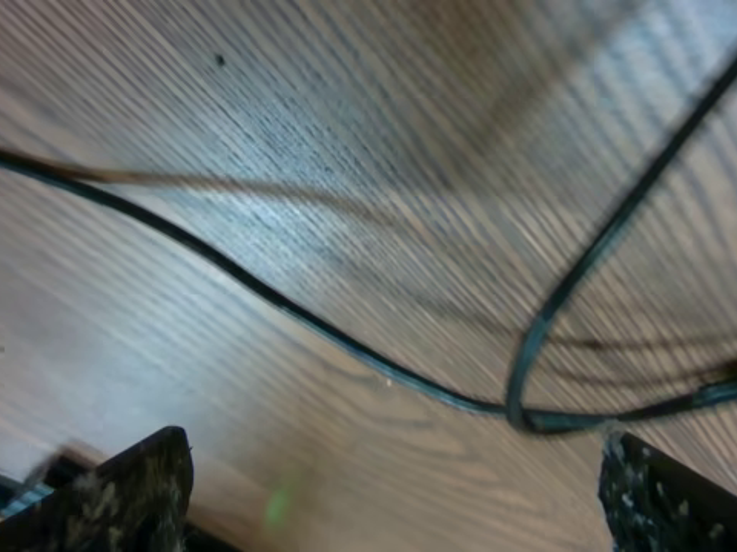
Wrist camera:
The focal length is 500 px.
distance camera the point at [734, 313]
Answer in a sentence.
Seen from the camera, the point at [734, 313] lies at a depth of 0.169 m.
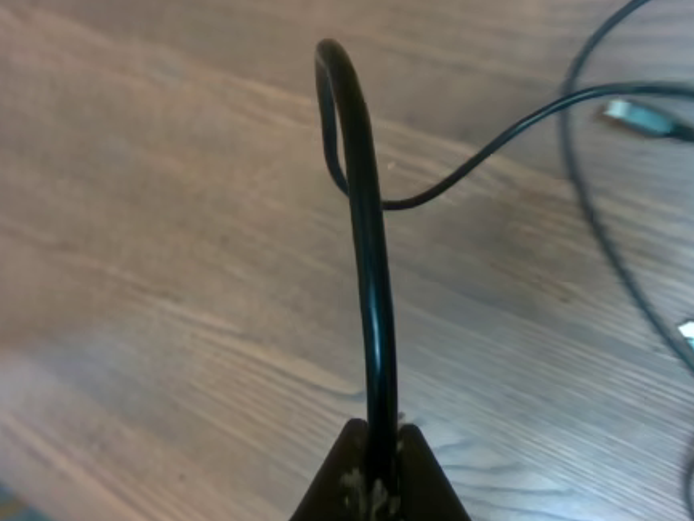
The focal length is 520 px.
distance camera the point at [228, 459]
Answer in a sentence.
Seen from the camera, the point at [228, 459] lies at a depth of 0.388 m.
